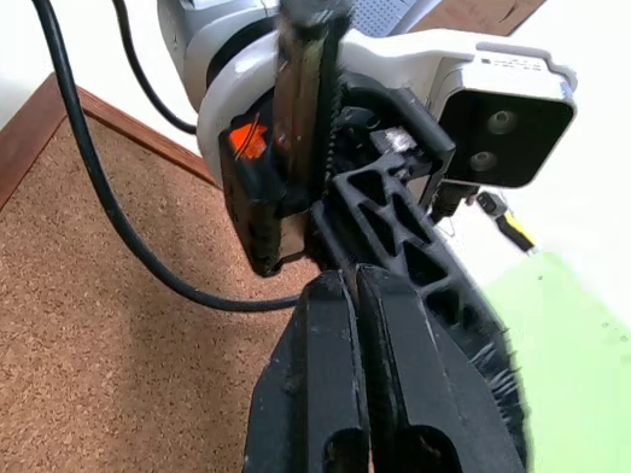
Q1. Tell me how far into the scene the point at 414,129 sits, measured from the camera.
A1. Roughly 12.7 cm from the viewpoint.

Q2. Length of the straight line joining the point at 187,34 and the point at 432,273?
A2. Looks like 11.2 cm.

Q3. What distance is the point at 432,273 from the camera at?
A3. Its depth is about 10.5 cm.

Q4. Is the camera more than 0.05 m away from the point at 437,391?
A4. Yep.

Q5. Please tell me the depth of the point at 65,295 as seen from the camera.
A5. That's 17.9 cm.

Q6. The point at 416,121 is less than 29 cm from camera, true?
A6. Yep.

